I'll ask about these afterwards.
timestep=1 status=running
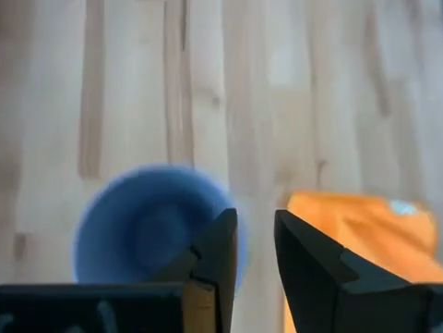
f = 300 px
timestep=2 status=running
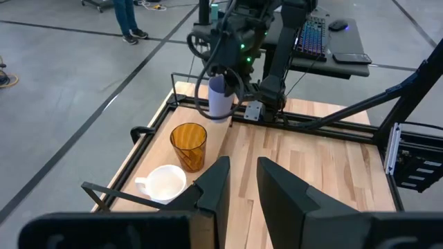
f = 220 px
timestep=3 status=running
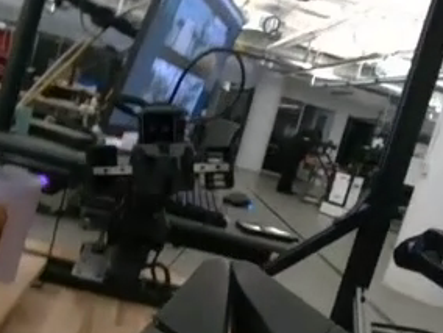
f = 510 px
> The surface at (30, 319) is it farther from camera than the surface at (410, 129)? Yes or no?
no
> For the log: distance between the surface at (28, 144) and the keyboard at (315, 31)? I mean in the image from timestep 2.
about 2233 mm
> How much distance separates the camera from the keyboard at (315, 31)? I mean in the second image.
about 1115 mm
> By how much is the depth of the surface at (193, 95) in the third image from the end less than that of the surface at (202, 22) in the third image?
908 mm
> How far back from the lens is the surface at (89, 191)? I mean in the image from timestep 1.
about 255 mm
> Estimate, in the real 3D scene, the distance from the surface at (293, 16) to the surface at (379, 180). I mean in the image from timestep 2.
about 517 mm
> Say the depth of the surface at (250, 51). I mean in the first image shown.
about 304 mm
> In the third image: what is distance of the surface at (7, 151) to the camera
about 1055 mm
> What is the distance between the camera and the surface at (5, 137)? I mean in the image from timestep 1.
about 255 mm
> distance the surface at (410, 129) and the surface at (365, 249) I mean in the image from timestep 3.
about 197 mm
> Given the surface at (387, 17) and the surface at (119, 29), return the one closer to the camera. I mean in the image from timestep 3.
the surface at (119, 29)
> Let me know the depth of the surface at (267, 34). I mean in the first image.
about 311 mm
